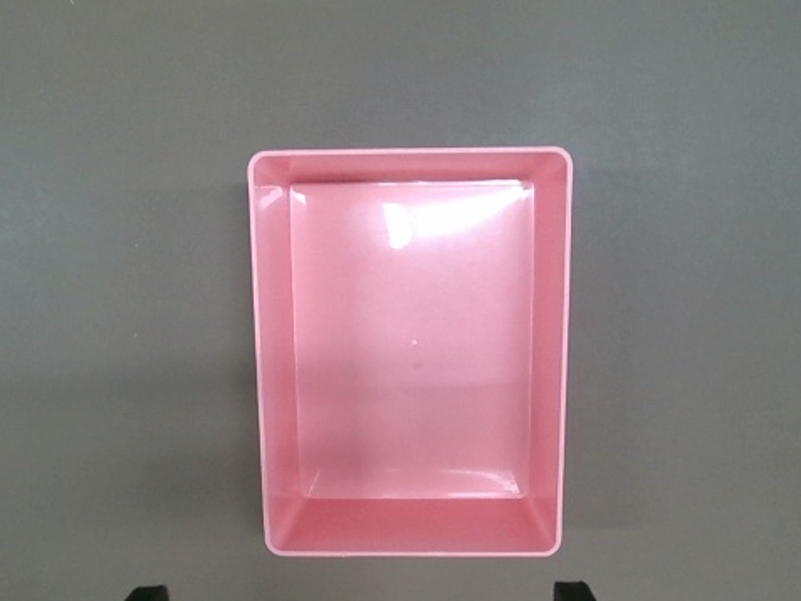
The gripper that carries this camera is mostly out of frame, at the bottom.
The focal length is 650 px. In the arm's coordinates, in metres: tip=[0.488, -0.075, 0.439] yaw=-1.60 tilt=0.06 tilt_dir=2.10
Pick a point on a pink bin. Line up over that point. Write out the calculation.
Pink bin: pixel (412, 356)
Going straight down, the gripper lands at: (413, 352)
Error right in the image ≈ -0.001 m
Error up in the image ≈ -0.004 m
Image right, in the arm's axes = (cos(yaw), sin(yaw)) = (cos(-1.60), sin(-1.60)) = (-0.029, -1.000)
Image up, in the arm's axes = (-sin(yaw), cos(yaw)) = (1.000, -0.029)
Move = error right · image right + error up · image up = -0.001 · (-0.029, -1.000) + (-0.004) · (1.000, -0.029) = (-0.004, 0.001) m
New position = tip + move = (0.488, -0.075) + (-0.004, 0.001) = (0.484, -0.074) m
Length of the move = √((-0.004)² + 0.001²) = 0.004 m
Lined up before moving (within 0.02 m)? 0.004 < 0.02, so yes
